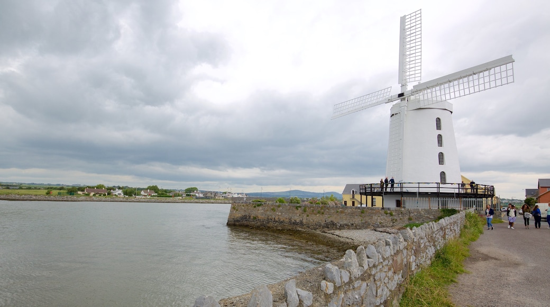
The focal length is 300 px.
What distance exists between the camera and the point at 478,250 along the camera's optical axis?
11.2 metres

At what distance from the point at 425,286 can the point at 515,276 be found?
316cm

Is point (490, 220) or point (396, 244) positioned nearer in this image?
point (396, 244)

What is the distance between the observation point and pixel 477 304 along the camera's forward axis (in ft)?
19.1

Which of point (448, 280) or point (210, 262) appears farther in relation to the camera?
point (210, 262)

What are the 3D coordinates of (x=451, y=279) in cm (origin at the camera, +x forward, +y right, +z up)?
(738, 430, -306)

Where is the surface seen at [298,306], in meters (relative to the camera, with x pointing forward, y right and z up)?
(3.43, 0.27, -1.72)

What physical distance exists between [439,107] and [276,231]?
1786 cm

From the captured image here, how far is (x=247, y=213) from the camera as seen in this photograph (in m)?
31.7

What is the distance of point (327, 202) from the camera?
137ft

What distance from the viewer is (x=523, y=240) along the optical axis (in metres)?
13.7

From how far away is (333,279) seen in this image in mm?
4020

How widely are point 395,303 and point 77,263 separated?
50.0 feet

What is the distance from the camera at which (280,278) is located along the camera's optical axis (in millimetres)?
12078

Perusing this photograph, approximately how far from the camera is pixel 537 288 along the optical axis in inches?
261

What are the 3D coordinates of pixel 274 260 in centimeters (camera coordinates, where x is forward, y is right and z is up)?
(1526, -1, -538)

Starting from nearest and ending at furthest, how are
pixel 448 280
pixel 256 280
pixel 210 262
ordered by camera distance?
pixel 448 280 < pixel 256 280 < pixel 210 262

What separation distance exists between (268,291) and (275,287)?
11.6 ft

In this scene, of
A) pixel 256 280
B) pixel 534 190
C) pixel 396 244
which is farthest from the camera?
pixel 534 190

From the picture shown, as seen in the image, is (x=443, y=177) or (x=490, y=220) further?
(x=443, y=177)

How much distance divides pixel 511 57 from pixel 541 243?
1582 centimetres

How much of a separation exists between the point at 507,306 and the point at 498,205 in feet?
99.1

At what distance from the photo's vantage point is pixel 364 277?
4.64 meters
